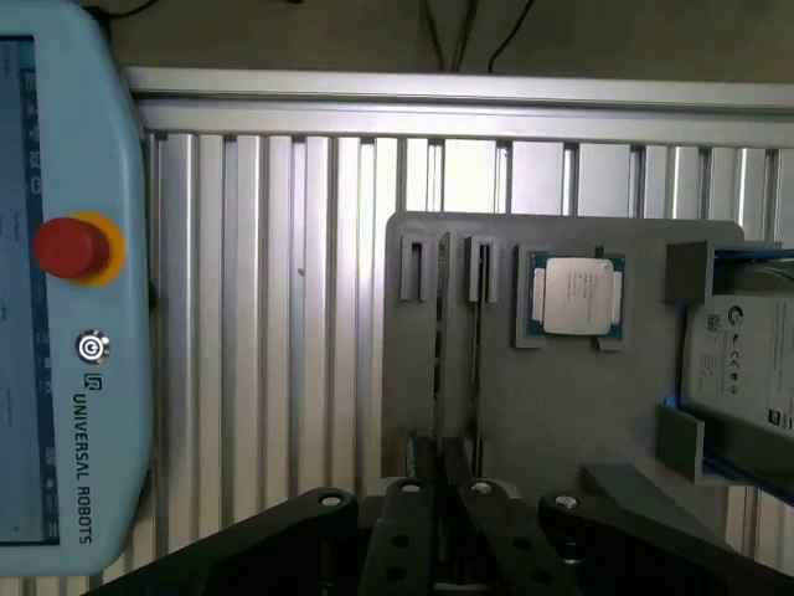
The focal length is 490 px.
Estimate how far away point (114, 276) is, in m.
0.243
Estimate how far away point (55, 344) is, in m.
0.245
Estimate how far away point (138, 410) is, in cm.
24.9
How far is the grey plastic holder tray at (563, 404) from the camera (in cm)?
28.5
